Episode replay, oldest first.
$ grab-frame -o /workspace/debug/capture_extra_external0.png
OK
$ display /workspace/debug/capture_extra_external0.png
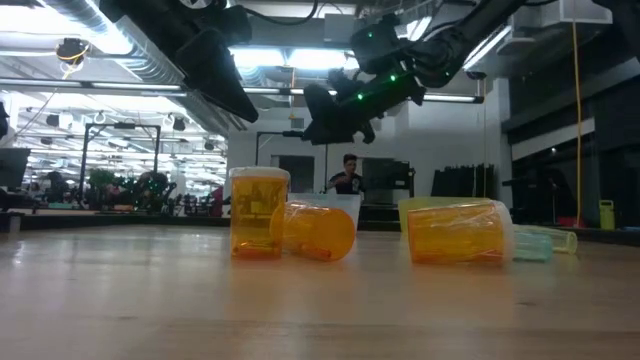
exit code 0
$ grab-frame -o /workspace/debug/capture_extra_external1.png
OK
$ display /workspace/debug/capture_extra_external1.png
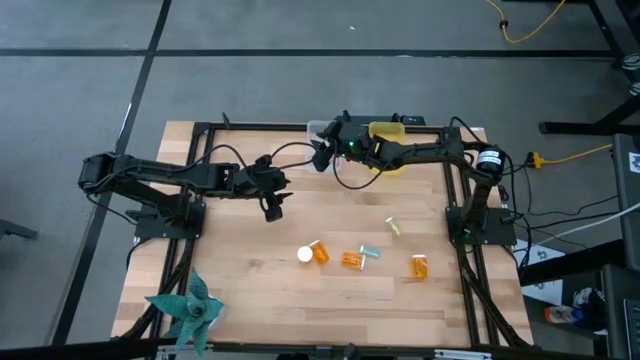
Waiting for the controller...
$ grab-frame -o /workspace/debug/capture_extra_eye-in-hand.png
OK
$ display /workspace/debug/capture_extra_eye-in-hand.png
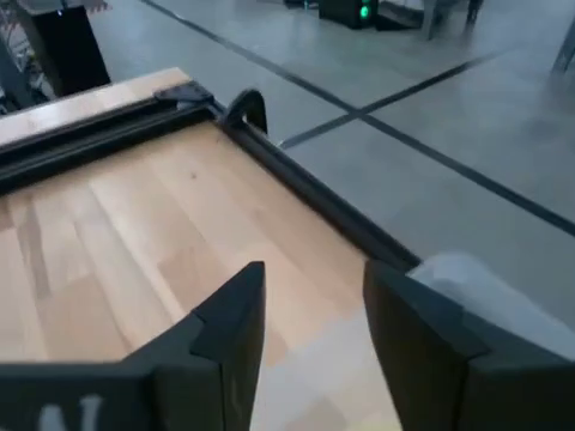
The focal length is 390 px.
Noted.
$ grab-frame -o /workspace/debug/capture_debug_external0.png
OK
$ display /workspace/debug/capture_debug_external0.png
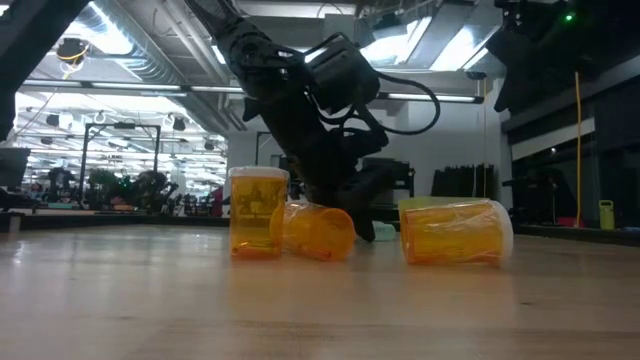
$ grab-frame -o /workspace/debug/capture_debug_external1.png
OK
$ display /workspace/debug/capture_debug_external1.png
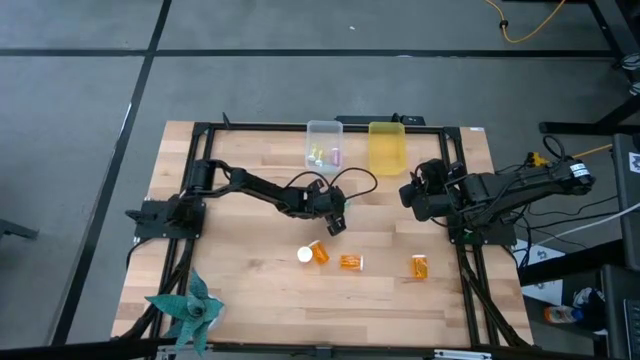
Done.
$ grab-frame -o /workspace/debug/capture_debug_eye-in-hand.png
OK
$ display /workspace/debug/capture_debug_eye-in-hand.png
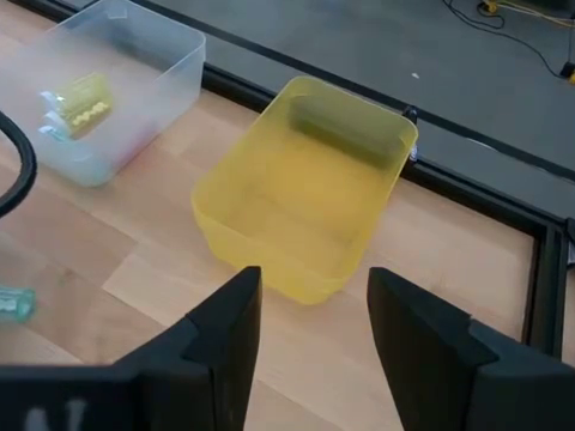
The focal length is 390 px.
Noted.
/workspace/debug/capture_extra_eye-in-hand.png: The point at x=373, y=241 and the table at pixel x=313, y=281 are 2.4 in apart.
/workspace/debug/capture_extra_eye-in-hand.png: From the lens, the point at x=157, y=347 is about 2.4 in away.
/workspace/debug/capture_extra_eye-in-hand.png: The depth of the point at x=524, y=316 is 8.7 in.
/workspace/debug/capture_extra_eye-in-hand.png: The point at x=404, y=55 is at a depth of 117.0 in.
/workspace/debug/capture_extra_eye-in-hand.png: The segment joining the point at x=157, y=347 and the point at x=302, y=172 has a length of 13.5 in.
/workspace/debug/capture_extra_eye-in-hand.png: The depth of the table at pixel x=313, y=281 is 12.3 in.
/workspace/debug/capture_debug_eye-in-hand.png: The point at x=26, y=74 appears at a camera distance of 14.2 in.
